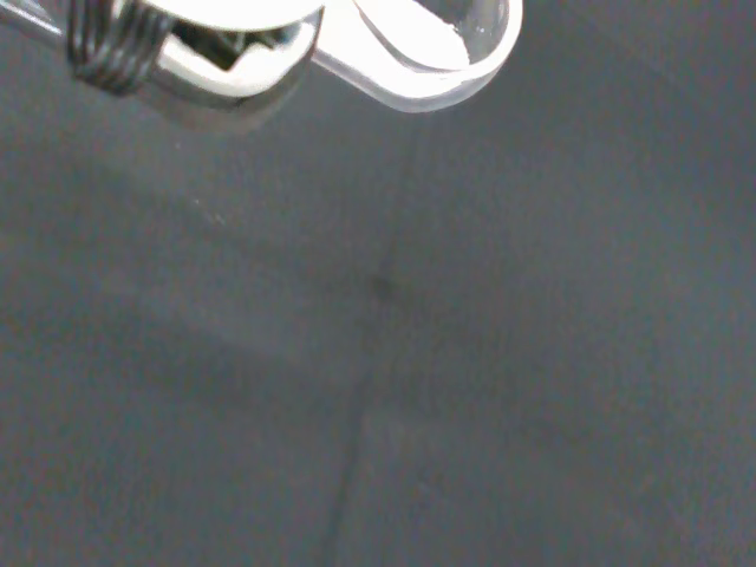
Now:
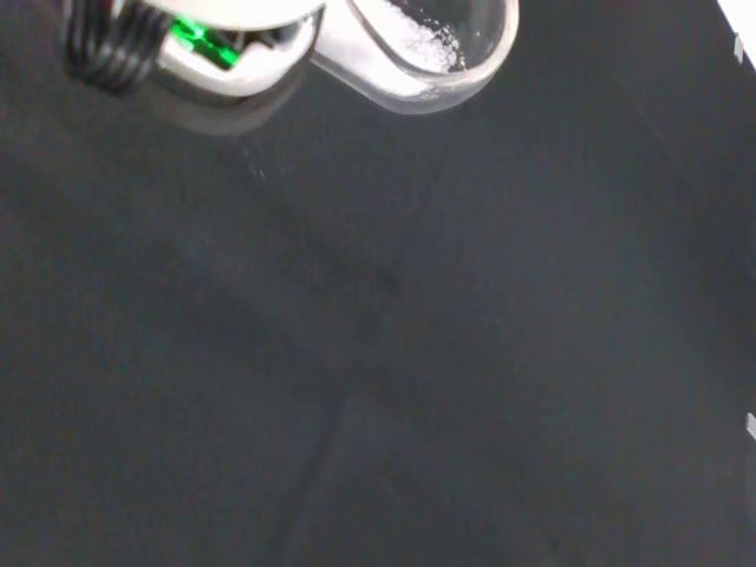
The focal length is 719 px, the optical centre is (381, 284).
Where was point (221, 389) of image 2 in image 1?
[223, 437]
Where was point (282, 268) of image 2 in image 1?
[262, 303]
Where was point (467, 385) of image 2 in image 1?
[492, 370]
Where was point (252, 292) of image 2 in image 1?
[234, 334]
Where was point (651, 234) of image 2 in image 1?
[668, 165]
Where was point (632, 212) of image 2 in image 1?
[640, 148]
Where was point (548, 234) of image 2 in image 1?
[549, 195]
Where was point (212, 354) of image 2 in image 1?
[205, 406]
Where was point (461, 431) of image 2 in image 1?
[497, 418]
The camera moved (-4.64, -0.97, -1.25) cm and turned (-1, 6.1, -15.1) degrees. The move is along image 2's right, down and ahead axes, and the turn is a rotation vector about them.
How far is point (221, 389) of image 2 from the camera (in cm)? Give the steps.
Same point in image 1: (223, 437)
Lens distortion: small
Without the rotation = (223, 437) rotated by (1, -6.1, 15.1) degrees = (108, 371)
Parallax in x = 108 - 221 = -113 px
Pixels from centre = 108 - 381 = -273 px
Depth = (focal length * move right - pixels from centre * move ahead) / parallax = (719 * (-4.64) - (-273) * (-1.25)) / (-113) = (-3336.16 - 341.25) / (-113) = -3677.41 / (-113) = 32.5 cm
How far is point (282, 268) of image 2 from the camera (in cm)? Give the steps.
Same point in image 1: (262, 303)
Lens distortion: small
Without the rotation = (262, 303) rotated by (1, -6.1, 15.1) degrees = (183, 248)
Parallax in x = 183 - 282 = -99 px
Pixels from centre = 183 - 381 = -198 px
Depth = (focal length * move right - pixels from centre * move ahead) / parallax = (719 * (-4.64) - (-198) * (-1.25)) / (-99) = (-3336.16 - 247.5) / (-99) = -3583.66 / (-99) = 36.2 cm
